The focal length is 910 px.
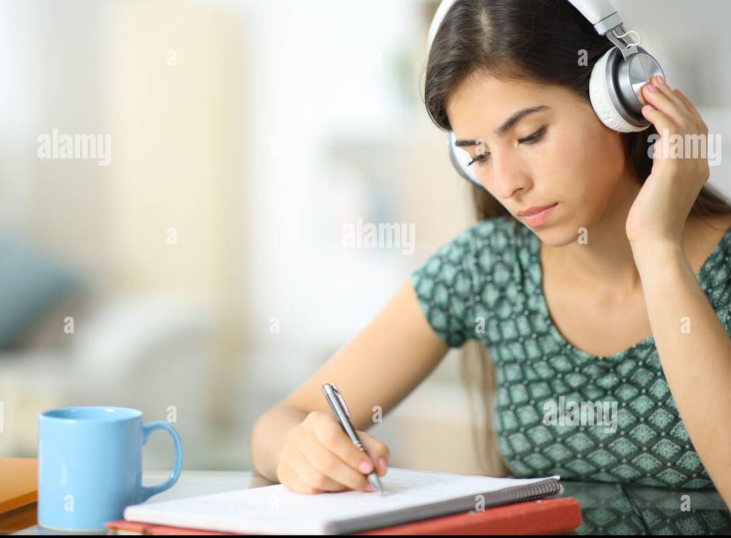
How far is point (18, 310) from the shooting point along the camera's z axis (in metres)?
3.17

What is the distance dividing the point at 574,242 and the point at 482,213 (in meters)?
0.16

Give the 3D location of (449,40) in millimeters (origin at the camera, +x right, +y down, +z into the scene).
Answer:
(93, -255, 1012)

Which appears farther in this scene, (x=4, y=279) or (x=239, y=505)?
(x=4, y=279)

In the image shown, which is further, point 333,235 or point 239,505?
point 333,235

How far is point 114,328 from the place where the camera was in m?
3.08

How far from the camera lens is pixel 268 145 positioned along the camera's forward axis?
3965mm

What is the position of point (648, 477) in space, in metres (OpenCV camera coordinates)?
(0.34, 0.25, 1.07)

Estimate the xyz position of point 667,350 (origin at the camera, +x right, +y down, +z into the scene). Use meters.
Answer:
(0.29, 0.08, 0.87)

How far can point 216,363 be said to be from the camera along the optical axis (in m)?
4.02

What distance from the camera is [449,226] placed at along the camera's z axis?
298 cm

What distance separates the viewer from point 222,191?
397 cm

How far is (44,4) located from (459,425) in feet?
8.46

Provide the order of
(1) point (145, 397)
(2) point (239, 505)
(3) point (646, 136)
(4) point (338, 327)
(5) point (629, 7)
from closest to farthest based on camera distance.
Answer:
1. (2) point (239, 505)
2. (3) point (646, 136)
3. (5) point (629, 7)
4. (1) point (145, 397)
5. (4) point (338, 327)

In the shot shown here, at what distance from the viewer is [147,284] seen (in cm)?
403

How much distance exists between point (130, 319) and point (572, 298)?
7.26ft

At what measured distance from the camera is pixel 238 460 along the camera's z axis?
355cm

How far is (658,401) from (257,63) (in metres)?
3.17

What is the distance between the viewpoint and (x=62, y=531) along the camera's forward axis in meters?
0.68

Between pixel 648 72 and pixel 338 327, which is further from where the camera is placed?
pixel 338 327

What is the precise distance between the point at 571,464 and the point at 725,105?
1.75 meters

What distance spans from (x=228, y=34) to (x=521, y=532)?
11.5ft

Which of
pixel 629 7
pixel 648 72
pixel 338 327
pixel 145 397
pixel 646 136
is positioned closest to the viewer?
pixel 648 72
